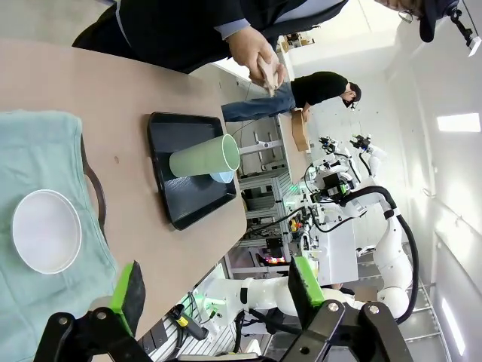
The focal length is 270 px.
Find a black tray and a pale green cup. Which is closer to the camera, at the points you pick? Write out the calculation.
Black tray: pixel (191, 197), depth ≈ 74.2 cm
Pale green cup: pixel (216, 154), depth ≈ 59.6 cm
Compare the depths: 59.6 < 74.2
Answer: pale green cup
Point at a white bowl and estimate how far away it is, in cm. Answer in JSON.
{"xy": [46, 224], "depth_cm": 32.6}
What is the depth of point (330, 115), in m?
4.85
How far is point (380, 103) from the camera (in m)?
4.38
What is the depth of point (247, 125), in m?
3.92
